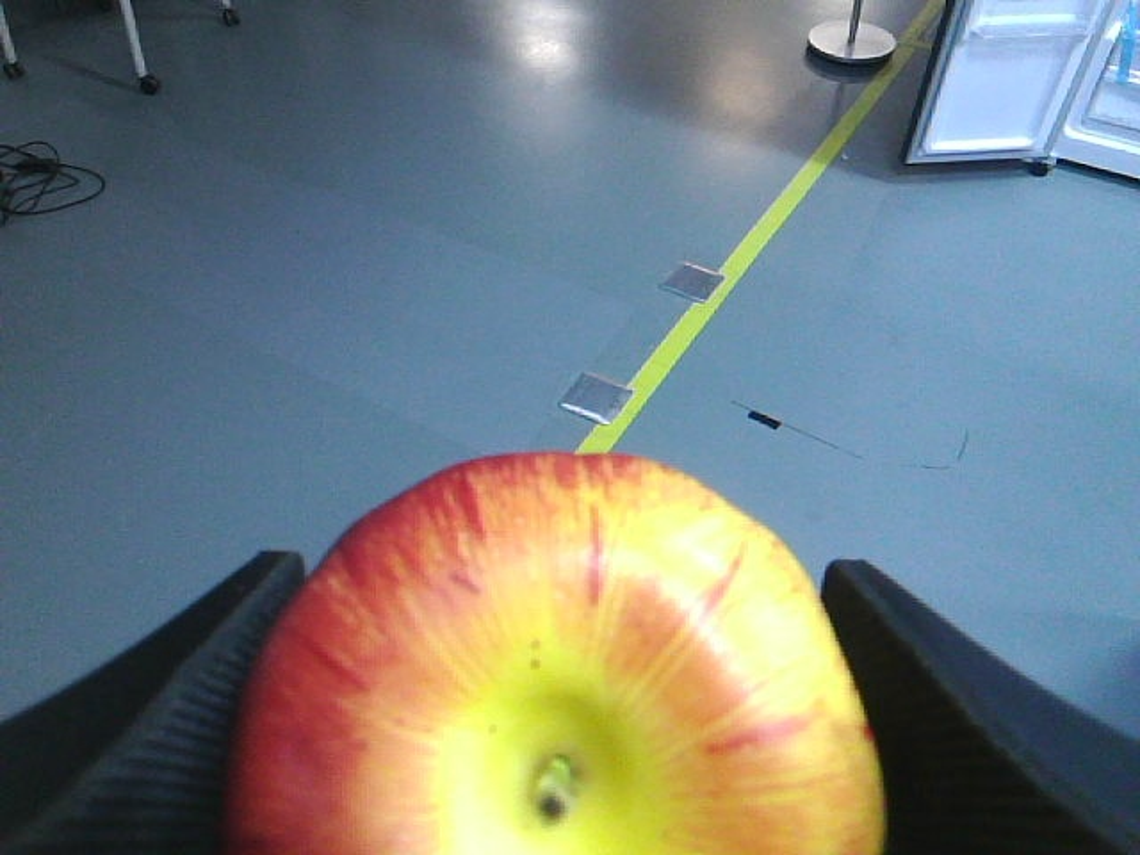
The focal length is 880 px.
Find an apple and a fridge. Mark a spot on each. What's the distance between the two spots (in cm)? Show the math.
Apple: pixel (556, 654), depth ≈ 9.3 cm
Fridge: pixel (1030, 79), depth ≈ 214.5 cm
Gap in the image plane ≈ 138.2 cm
Depth gap = 214.5 - 9.3 = 205.2 cm
Straight-line distance = √(gap in the image plane² + depth gap²) = √(138.2² + 205.2²) = 247.4 cm
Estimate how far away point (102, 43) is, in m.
2.951
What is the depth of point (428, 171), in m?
2.392
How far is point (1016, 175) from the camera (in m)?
2.334
